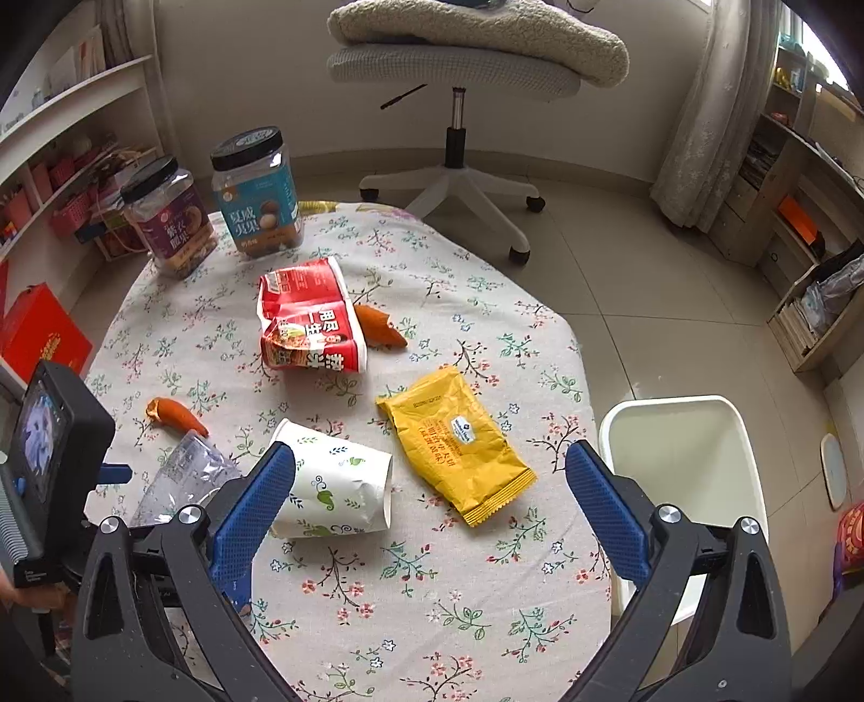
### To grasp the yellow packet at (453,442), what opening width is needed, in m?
I'd say 0.072 metres.

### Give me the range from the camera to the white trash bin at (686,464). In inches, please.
I'd say 13.2 inches.

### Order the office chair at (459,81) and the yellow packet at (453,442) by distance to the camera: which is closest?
The yellow packet is closer.

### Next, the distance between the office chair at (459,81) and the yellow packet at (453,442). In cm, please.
That's roughly 56.6 centimetres.

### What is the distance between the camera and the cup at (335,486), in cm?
I'd say 18.7 centimetres.

